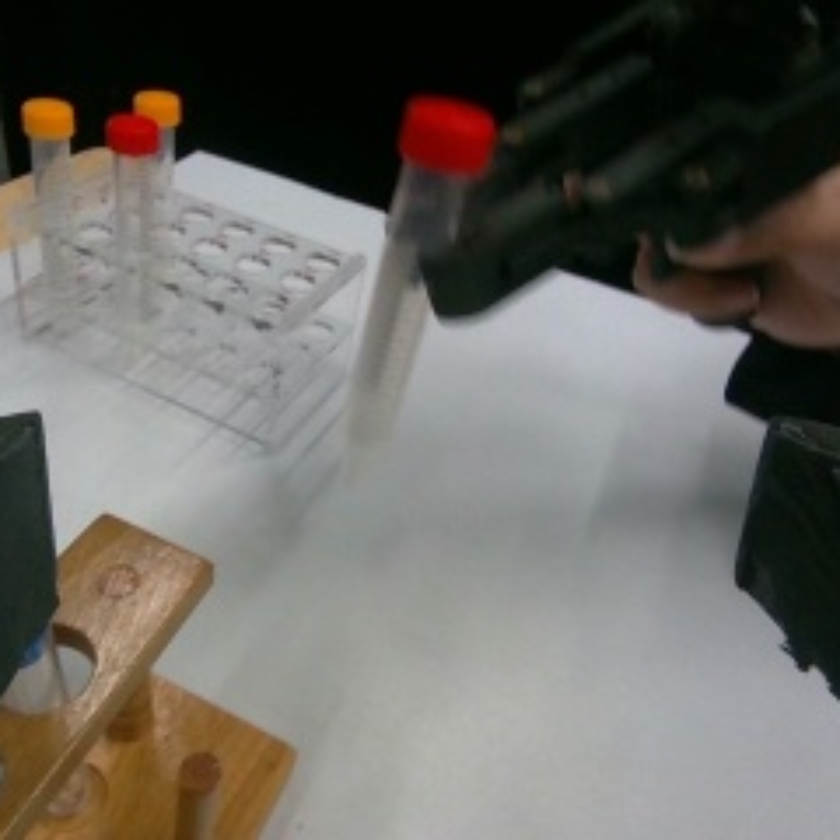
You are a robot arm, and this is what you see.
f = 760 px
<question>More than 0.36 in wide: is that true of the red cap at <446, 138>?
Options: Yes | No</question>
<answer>Yes</answer>
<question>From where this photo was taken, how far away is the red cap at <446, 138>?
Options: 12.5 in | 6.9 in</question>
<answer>6.9 in</answer>
